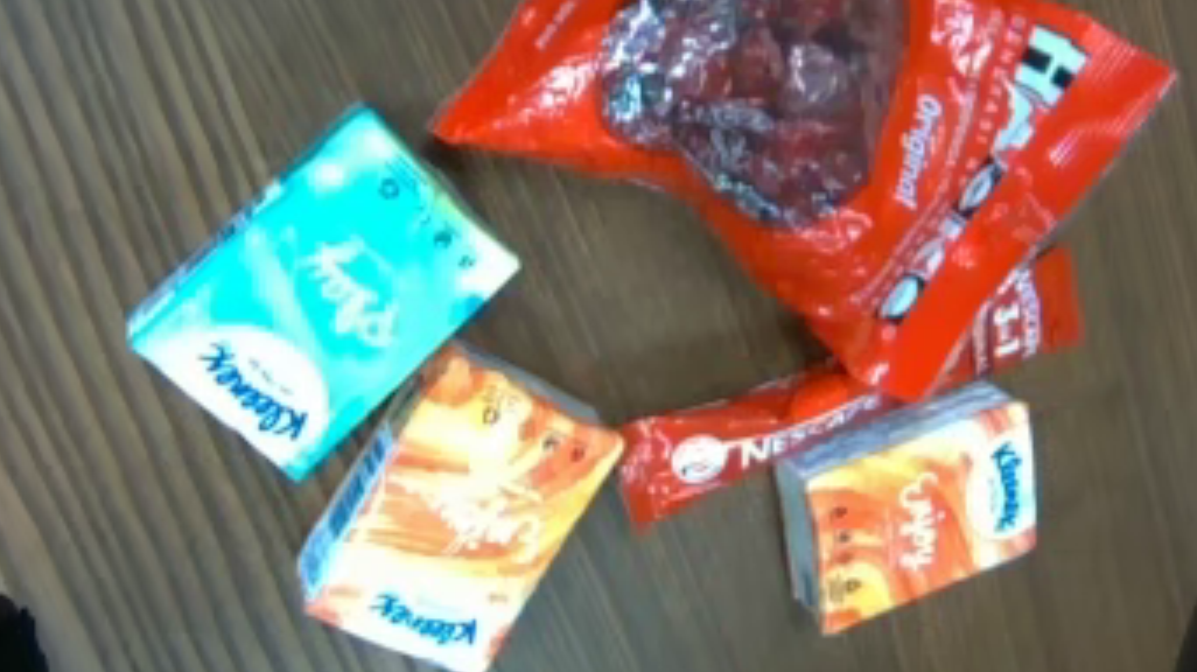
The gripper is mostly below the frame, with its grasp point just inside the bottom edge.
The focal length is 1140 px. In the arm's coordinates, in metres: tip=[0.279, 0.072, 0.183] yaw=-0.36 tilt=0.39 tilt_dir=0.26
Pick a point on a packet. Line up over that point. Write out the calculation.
Packet: pixel (348, 271)
Where the gripper would land: (362, 240)
Gap right in the picture ≈ -0.004 m
Gap up in the picture ≈ -0.007 m
Picture right, in the arm's axes = (cos(yaw), sin(yaw)) = (cos(-0.36), sin(-0.36)) = (0.936, -0.352)
Picture up, in the arm's axes = (-sin(yaw), cos(yaw)) = (0.352, 0.936)
Move = gap right · picture right + gap up · picture up = -0.004 · (0.936, -0.352) + (-0.007) · (0.352, 0.936) = (-0.006, -0.005) m
New position = tip + move = (0.279, 0.072) + (-0.006, -0.005) = (0.273, 0.067) m
Distance to move = √((-0.006)² + (-0.005)²) = 0.008 m
Lined up before moving (within 0.02 m)? 0.008 < 0.02, so yes
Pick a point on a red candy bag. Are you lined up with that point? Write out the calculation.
Red candy bag: pixel (775, 64)
Where the gripper would land: (362, 240)
Gap right in the picture ≈ 0.096 m
Gap up in the picture ≈ 0.038 m
Picture right, in the arm's axes = (cos(yaw), sin(yaw)) = (cos(-0.36), sin(-0.36)) = (0.936, -0.352)
Picture up, in the arm's axes = (-sin(yaw), cos(yaw)) = (0.352, 0.936)
Move = gap right · picture right + gap up · picture up = 0.096 · (0.936, -0.352) + 0.038 · (0.352, 0.936) = (0.103, 0.002) m
New position = tip + move = (0.279, 0.072) + (0.103, 0.002) = (0.382, 0.074) m
Distance to move = √(0.103² + 0.002²) = 0.103 m
Lined up (within 0.02 m)? 0.103 ≥ 0.02, so no
